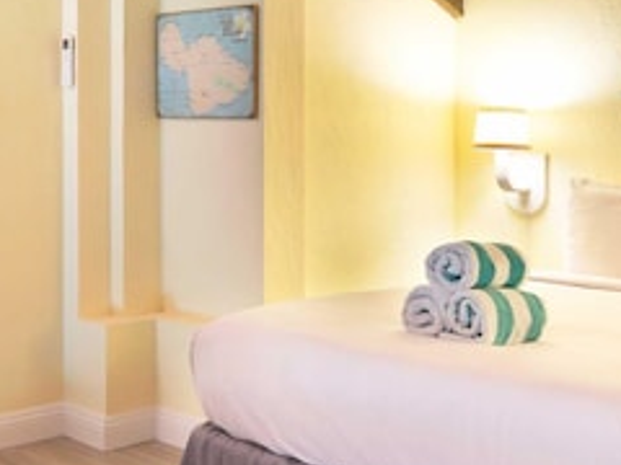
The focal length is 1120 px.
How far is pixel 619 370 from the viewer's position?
248 centimetres

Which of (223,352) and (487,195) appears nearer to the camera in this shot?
(223,352)

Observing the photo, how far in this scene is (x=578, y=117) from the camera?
482 cm

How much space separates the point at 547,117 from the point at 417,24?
0.74 meters

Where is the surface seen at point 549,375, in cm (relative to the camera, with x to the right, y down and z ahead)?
(52, 31, 244)

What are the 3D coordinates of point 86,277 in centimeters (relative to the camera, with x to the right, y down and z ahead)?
(-89, 18, 446)

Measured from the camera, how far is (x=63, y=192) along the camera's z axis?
14.7 ft

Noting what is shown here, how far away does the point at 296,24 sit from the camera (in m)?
4.25

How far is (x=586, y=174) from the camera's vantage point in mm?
4800

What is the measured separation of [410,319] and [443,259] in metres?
0.18

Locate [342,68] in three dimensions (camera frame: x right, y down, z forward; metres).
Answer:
(0.14, -0.72, 4.95)

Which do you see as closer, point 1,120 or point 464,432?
point 464,432

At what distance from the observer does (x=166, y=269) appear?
456 centimetres

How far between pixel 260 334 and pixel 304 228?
4.94 ft

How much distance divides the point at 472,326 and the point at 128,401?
6.51ft

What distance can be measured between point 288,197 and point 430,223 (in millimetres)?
1222

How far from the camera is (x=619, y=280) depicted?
411 centimetres

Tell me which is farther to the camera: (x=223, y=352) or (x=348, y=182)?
(x=348, y=182)

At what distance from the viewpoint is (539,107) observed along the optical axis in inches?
195

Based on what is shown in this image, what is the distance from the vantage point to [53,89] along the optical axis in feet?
14.5

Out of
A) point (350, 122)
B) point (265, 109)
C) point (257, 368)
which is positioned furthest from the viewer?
point (350, 122)

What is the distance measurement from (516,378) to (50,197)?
2.54 meters

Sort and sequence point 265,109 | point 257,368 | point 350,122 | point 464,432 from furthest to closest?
point 350,122 > point 265,109 > point 257,368 > point 464,432
